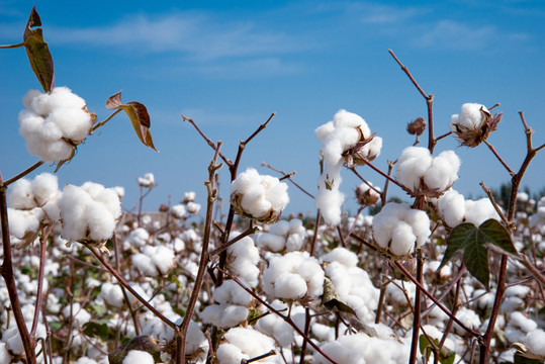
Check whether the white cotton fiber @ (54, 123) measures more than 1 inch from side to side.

yes

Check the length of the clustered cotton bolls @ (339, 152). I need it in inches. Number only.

5.2

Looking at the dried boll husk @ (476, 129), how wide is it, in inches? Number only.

1.7

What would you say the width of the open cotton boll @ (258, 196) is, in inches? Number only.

2.6

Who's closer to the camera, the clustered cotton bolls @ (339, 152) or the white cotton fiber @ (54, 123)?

white cotton fiber

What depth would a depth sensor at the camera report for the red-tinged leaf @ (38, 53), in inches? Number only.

33.2

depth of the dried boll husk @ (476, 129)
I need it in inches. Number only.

40.9

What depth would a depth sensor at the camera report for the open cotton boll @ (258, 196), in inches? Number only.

36.8

